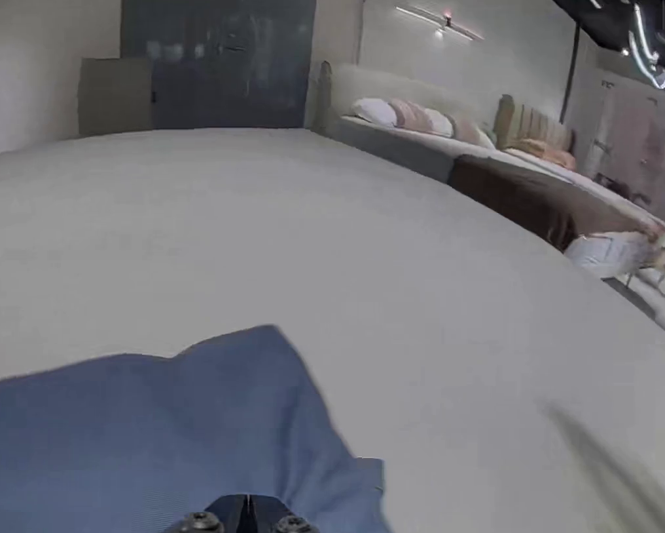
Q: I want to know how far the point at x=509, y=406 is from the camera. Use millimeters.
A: around 234 millimeters
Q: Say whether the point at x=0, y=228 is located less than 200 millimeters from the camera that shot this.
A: no
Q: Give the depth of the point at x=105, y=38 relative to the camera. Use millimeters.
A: around 1942 millimeters
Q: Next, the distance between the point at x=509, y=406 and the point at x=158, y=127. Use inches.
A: around 111 inches
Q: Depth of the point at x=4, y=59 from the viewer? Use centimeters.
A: around 156 centimeters
